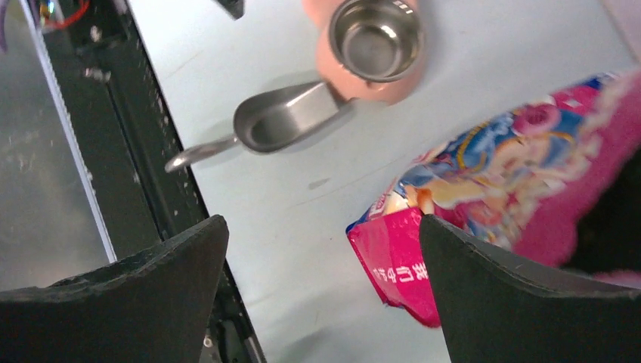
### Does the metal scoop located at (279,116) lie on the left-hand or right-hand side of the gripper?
left

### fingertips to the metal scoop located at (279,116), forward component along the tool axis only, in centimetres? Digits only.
27.9

